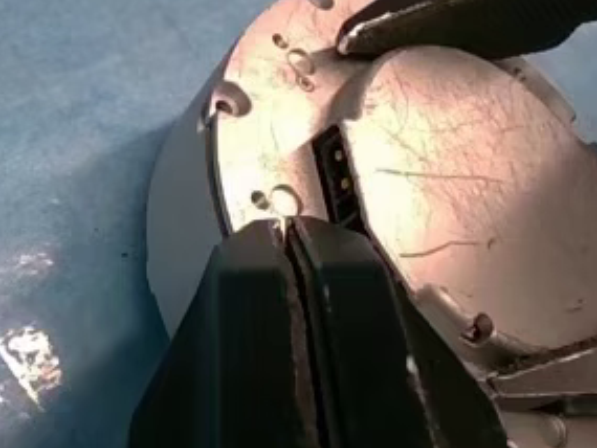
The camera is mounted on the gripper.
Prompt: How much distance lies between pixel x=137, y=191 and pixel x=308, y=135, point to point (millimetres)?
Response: approx. 36 millimetres

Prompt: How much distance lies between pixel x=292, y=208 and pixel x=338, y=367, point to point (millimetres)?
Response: approx. 51 millimetres

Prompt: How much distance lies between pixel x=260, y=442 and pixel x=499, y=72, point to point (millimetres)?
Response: approx. 102 millimetres

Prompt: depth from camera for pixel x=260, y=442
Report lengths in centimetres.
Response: approx. 6.5 centimetres

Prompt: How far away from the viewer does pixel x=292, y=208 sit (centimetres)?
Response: approx. 12.0 centimetres

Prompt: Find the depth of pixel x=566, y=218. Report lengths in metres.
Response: approx. 0.140 metres

